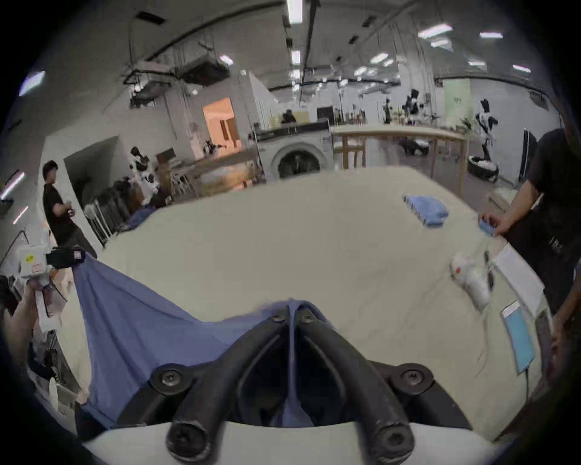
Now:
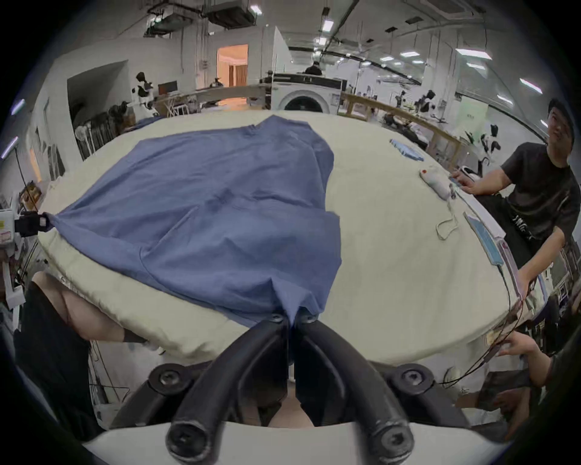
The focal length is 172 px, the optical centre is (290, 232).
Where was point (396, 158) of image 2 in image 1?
[420, 243]
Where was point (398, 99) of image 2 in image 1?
[385, 109]
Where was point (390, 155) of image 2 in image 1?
[413, 243]
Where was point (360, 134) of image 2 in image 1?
[368, 205]
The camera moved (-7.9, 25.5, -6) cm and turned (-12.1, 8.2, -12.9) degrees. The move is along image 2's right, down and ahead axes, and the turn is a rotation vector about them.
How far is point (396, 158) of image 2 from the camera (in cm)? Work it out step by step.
Match in image 1: (420, 243)
Lens distortion: too large to triangulate
Depth by eye ≈ 45.3 cm
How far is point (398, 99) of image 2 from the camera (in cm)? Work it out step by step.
Match in image 1: (385, 109)
Lens distortion: too large to triangulate
Depth by eye ≈ 396.4 cm
